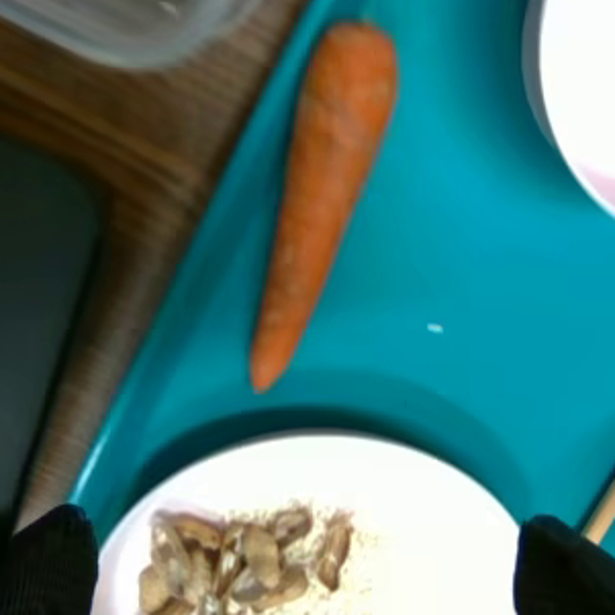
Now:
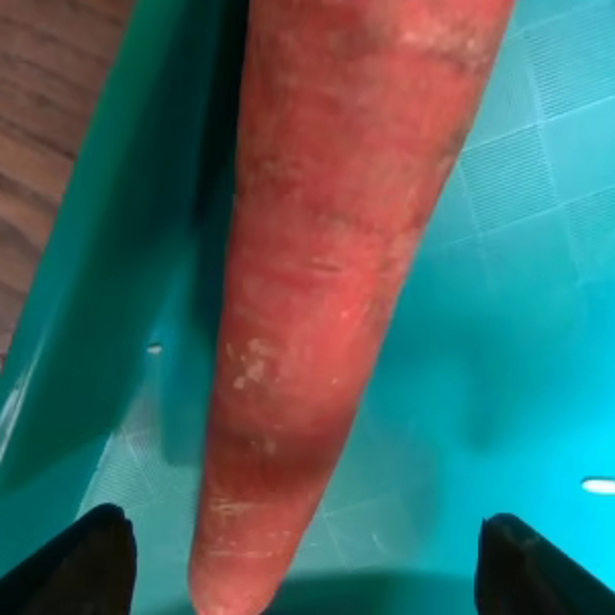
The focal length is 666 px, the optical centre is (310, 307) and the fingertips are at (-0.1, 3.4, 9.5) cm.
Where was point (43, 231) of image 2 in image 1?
[197, 202]
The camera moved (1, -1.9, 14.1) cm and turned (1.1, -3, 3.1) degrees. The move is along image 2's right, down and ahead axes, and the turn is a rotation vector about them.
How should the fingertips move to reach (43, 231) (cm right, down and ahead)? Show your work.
Same point in image 1: (197, 202)
Lens distortion: small
Without the rotation = (197, 202) rotated by (-1.1, 3, -3.1) degrees = (228, 221)
Disparity in x = 228 − 43 = 185 px
Pixels from centre = 228 − 310 = -82 px
Depth = (focal length × move right − pixels from centre × move ahead) / disparity = (666 × 1 − (-82) × 14.1) / 185 = (666 − (-1156.2)) / 185 = 1822.2 / 185 = 9.8 cm
Right of the camera = (x − centre x) × depth / focal length = (43 − 310) × 9.8 / 666 = -3.9 cm
Down from the camera = (y − centre y) × depth / focal length = (231 − 307) × 9.8 / 666 = -1.1 cm
Offset = (right, down, depth) − fingertips = (-3.9, -1.1, 9.8) − (-0.1, 3.4, 9.5) = (-3.8, -4.5, 0.3) cm
Would closing now pinch that exact spot? no
